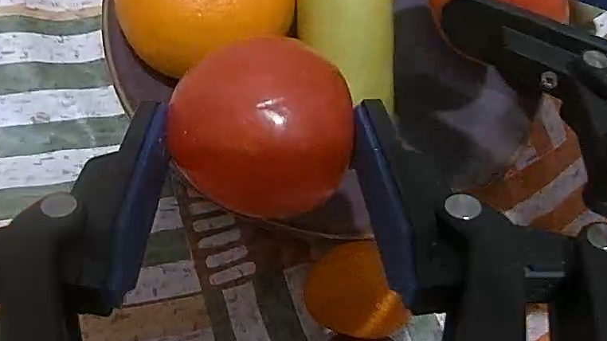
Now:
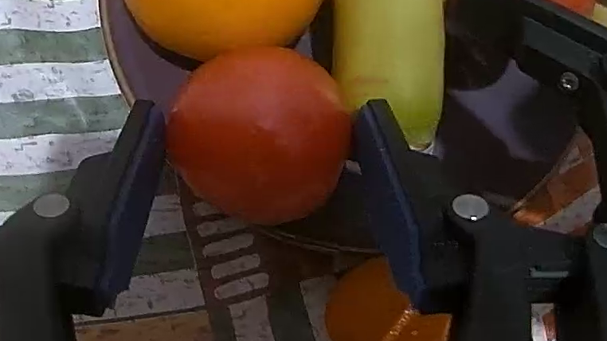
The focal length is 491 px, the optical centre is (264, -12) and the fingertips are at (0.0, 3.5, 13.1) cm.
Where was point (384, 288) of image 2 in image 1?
[359, 273]
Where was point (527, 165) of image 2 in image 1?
[491, 154]
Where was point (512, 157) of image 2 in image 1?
[475, 147]
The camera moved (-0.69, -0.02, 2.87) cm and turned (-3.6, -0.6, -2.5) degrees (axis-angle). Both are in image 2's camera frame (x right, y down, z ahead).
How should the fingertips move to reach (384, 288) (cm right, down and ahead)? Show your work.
Same point in image 1: (359, 273)
Lens distortion: too large to triangulate
Depth by eye ≈ 10.6 cm
Right of the camera ≈ 3.1 cm
Down from the camera ≈ 7.7 cm
Offset = (right, down, depth) - fingertips = (3.1, 7.7, 10.6) - (0.0, 3.5, 13.1) = (3.1, 4.2, -2.5) cm
Between the fingers? no
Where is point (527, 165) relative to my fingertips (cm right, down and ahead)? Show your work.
Same point in image 1: (491, 154)
Lens distortion: too large to triangulate
Depth by eye ≈ 14.4 cm
Right of the camera ≈ 9.1 cm
Down from the camera ≈ 6.1 cm
Offset = (right, down, depth) - fingertips = (9.1, 6.1, 14.4) - (0.0, 3.5, 13.1) = (9.1, 2.6, 1.3) cm
Between the fingers? no
